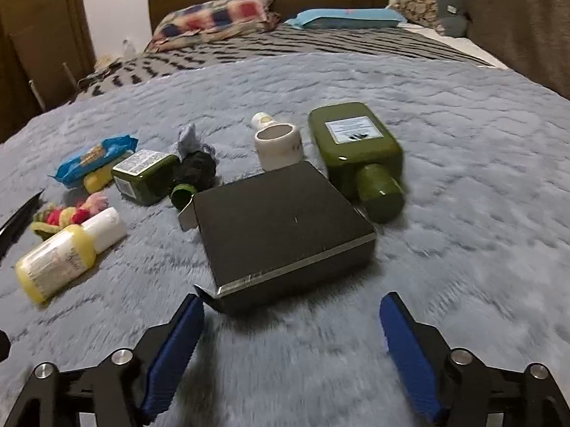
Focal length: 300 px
How broad is the black box at pixel (283, 225), in centimetres? No need to be exact. Don't use digits.
seven centimetres
Where in the image can you see the large green bottle?
(357, 148)
